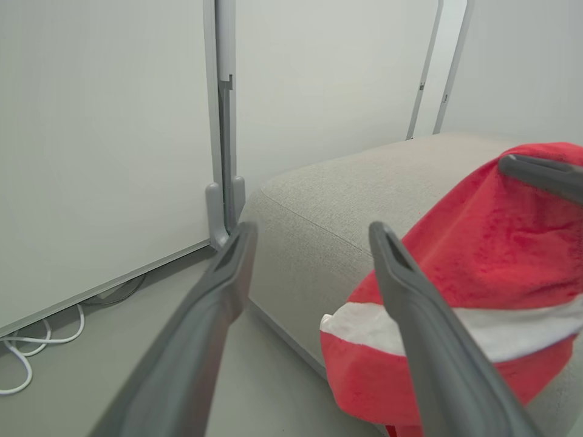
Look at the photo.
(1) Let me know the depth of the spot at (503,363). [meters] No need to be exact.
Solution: 0.13 meters.
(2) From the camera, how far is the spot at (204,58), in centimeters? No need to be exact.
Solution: Approximately 64 centimeters.
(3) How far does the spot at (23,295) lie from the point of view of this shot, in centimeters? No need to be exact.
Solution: Roughly 58 centimeters from the viewpoint.
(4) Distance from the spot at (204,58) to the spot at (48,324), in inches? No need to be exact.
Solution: Close to 26 inches.
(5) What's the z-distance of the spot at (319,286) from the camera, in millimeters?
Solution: It's roughly 434 millimeters from the lens.
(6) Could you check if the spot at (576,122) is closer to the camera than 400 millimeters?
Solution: No
